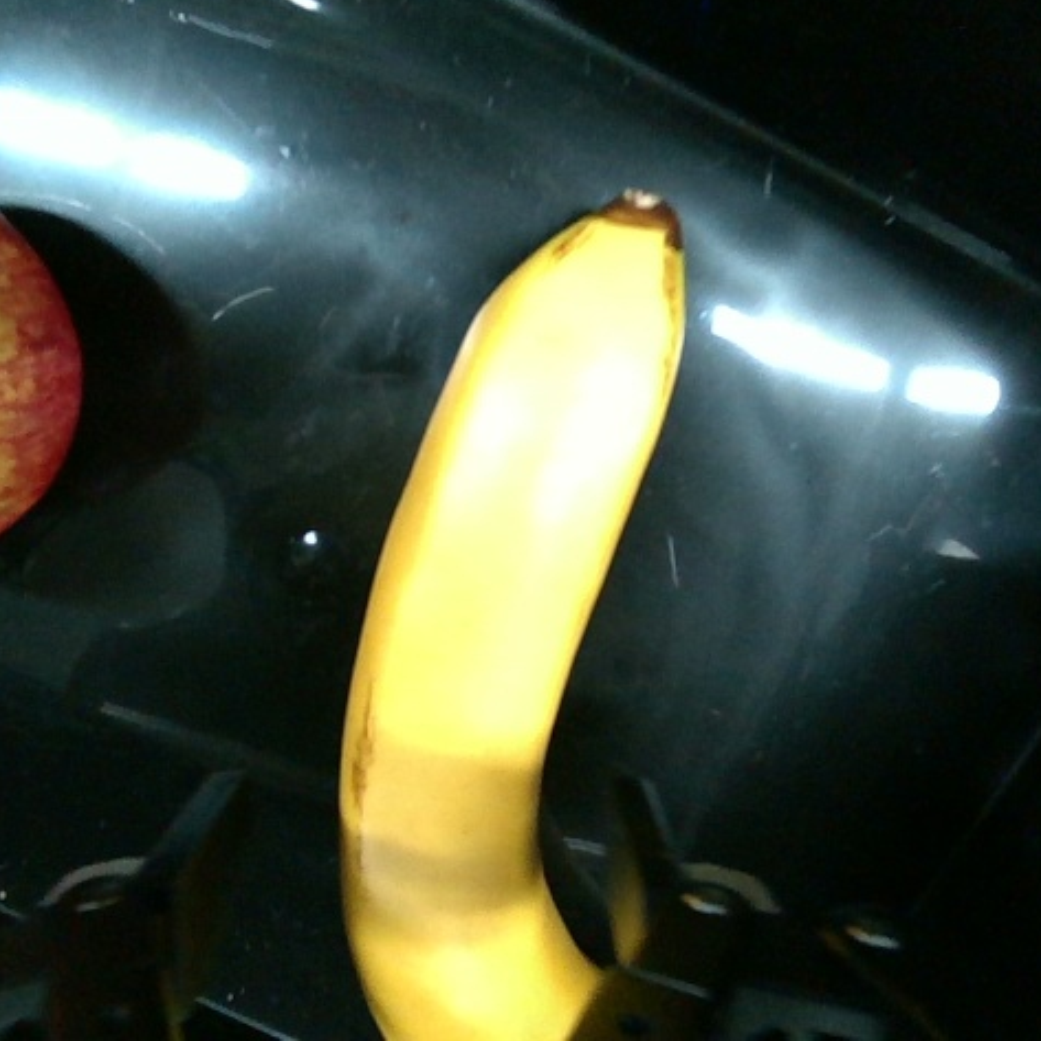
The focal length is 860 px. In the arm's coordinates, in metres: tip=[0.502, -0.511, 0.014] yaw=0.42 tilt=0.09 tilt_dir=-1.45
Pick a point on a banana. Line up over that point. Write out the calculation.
Banana: at (549, 414)
Spot straight below the gripper: (426, 844)
Gap right in the image ~ 0.023 m
Gap up in the image ~ 0.084 m
Image right, in the arm's axes = (cos(yaw), sin(yaw)) = (cos(0.42), sin(0.42)) = (0.913, 0.408)
Image up, in the arm's axes = (-sin(yaw), cos(yaw)) = (-0.408, 0.913)
Move = gap right * image right + gap up * image up = 0.023 * (0.913, 0.408) + 0.084 * (-0.408, 0.913) = (-0.013, 0.086) m
Target = tip + move = (0.502, -0.511) + (-0.013, 0.086) = (0.489, -0.425) m
Length of the move = sqrt((-0.013)**2 + 0.086**2) = 0.087 m
Lined up to begin with (within 0.02 m)? 0.087 >= 0.02, so no
